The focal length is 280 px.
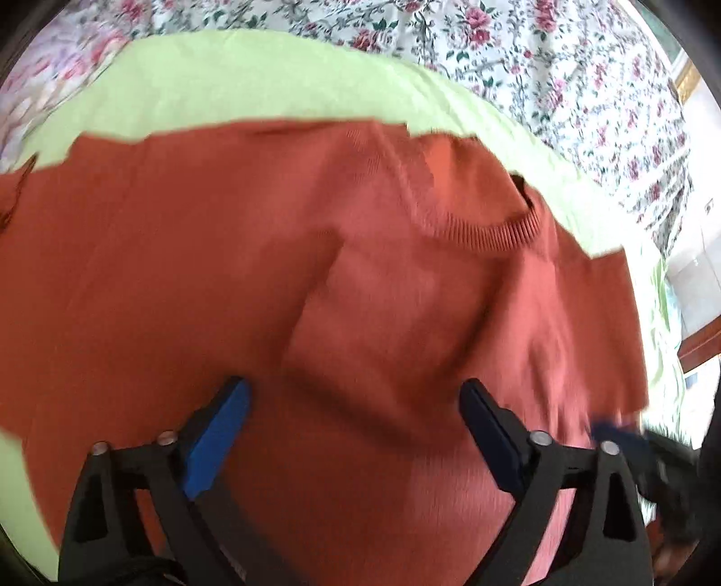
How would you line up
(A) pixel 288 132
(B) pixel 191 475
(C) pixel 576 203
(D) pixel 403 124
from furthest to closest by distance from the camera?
(C) pixel 576 203, (D) pixel 403 124, (A) pixel 288 132, (B) pixel 191 475

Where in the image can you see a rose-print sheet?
(518, 54)

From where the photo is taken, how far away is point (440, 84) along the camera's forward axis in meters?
0.234

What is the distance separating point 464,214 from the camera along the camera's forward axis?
0.179m

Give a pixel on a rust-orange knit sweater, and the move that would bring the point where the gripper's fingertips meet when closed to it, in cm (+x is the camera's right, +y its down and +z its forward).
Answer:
[225,271], offset (-6.1, -5.1, -0.9)

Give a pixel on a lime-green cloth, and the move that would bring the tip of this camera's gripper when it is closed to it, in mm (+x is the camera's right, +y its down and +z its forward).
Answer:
(225, 81), offset (-113, -230, 35)

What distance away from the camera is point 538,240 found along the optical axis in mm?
197

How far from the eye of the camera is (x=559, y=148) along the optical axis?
0.302 meters

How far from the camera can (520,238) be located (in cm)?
19.0

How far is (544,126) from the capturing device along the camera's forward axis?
273 millimetres

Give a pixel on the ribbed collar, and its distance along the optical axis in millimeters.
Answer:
(491,230), 184 millimeters

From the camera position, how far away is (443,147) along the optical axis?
0.167m

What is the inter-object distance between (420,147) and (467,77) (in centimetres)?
20.8

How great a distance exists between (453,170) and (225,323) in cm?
17.3

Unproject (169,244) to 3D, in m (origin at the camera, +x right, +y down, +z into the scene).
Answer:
(-0.094, -0.030, 0.116)

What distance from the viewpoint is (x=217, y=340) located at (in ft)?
0.375

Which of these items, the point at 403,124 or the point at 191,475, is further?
the point at 403,124

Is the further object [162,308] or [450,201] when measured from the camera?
[450,201]

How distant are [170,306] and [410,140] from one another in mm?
177

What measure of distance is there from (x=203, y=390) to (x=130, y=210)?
109 mm

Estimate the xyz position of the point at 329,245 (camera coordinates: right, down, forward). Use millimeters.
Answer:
(-14, -30, 141)
